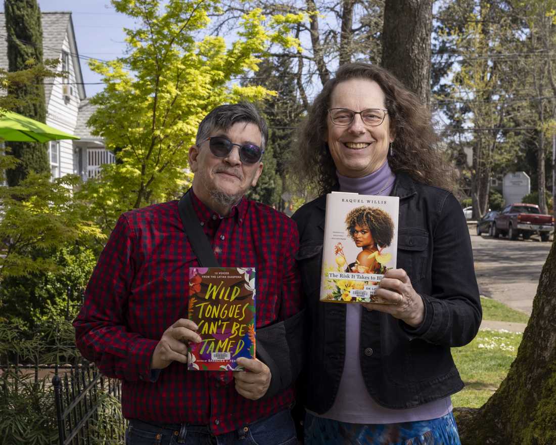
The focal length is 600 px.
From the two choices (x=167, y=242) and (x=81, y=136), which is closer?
(x=167, y=242)

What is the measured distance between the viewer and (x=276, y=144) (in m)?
33.9

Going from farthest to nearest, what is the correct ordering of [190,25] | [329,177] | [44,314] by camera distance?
[190,25] → [44,314] → [329,177]

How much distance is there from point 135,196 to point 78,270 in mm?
1793

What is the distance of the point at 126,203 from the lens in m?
8.87

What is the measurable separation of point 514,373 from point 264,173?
99.0 ft

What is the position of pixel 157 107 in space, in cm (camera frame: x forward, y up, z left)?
(887, 170, 180)

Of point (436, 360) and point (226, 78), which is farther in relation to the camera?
point (226, 78)

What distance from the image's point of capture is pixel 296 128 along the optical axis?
3.12m

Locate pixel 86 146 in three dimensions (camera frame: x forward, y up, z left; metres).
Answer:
(28.14, 3.59, 9.06)

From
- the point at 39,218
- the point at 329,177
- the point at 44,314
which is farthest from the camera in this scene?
the point at 44,314

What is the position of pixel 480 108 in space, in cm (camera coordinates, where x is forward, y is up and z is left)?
(3975, 761, -1355)

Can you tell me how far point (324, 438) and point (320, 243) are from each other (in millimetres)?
768

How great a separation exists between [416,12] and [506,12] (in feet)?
106

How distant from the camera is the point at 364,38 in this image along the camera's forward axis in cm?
1864

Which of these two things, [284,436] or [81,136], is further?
[81,136]

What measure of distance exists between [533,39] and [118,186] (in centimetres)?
2824

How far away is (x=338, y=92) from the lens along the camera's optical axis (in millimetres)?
2475

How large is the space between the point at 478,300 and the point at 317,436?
2.74 ft

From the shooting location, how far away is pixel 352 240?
2.09 meters

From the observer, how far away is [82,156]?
2861cm

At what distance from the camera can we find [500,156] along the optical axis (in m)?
45.7

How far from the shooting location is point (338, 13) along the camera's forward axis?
1991 centimetres
